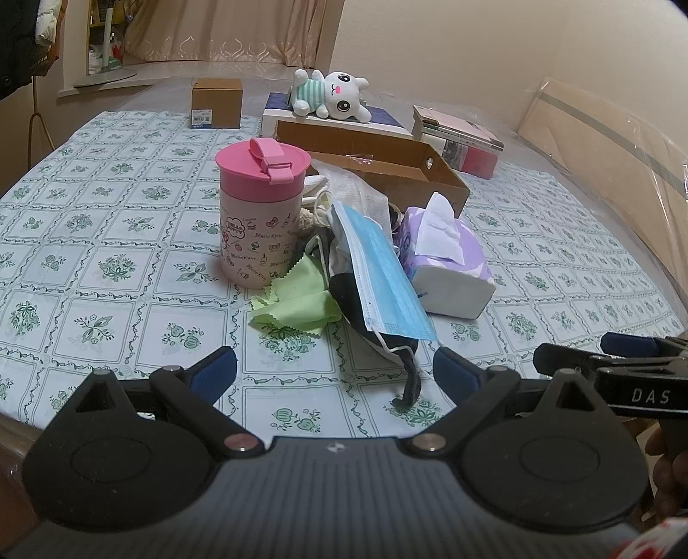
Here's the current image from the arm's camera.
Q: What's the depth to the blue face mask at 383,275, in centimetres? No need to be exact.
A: about 29 cm
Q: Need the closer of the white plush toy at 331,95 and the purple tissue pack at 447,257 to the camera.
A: the purple tissue pack
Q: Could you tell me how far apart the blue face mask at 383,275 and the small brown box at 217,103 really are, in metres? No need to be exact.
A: about 0.62 m
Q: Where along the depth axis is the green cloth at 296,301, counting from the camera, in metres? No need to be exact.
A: about 0.30 m
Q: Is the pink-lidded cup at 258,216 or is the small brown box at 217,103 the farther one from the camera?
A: the small brown box
